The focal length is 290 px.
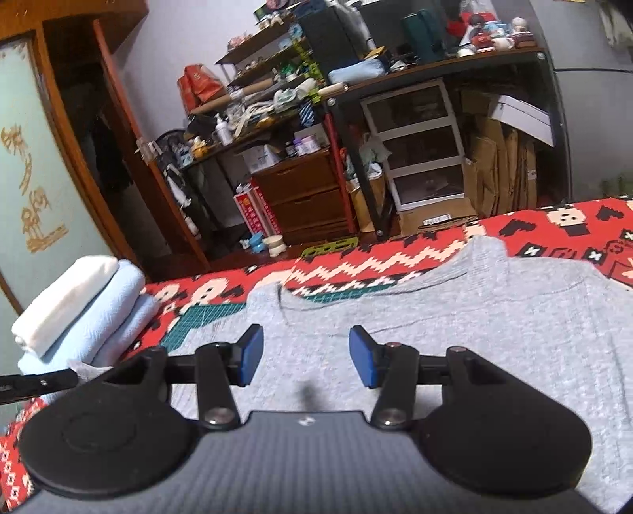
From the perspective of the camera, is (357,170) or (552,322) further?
(357,170)

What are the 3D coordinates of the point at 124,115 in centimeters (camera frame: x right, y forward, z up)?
(-125.1, 157.0, 99.2)

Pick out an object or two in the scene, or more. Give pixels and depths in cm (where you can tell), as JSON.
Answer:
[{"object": "red patterned cloth", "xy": [356, 272], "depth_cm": 33.2}, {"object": "green cutting mat", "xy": [202, 316]}]

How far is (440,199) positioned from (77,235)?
6.567ft

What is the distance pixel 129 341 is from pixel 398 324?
37.9 centimetres

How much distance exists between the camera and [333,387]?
19.1 centimetres

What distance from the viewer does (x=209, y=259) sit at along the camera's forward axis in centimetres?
213.5

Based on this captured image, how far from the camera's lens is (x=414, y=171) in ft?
4.846

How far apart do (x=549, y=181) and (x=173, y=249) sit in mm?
2983

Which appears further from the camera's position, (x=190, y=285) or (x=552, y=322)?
(x=190, y=285)

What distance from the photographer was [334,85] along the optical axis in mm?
1055

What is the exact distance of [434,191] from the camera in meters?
1.497

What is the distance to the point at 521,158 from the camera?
96.1 cm

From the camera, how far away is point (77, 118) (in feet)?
6.379

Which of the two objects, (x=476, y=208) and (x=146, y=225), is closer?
(x=476, y=208)

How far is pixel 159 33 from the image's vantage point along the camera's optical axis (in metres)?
1.589

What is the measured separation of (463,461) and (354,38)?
4.860 feet

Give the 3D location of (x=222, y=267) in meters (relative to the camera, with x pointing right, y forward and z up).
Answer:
(-0.568, 1.963, -0.053)
